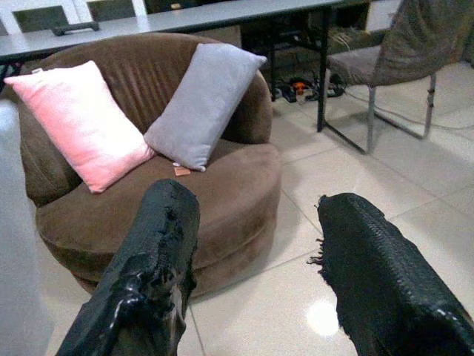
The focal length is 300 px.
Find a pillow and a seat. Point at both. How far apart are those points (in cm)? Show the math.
Pillow: pixel (189, 126), depth ~ 88.5 cm
Seat: pixel (83, 225), depth ~ 80.0 cm
Difference across the image ~ 38.6 cm
Depth difference = 88.5 - 80.0 = 8.5 cm
Straight-line distance = sqrt(difference across the image**2 + depth difference**2) = sqrt(38.6**2 + 8.5**2) = 39.5 cm
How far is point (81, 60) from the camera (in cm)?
103.5
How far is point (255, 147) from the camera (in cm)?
102.8
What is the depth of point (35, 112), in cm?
83.1
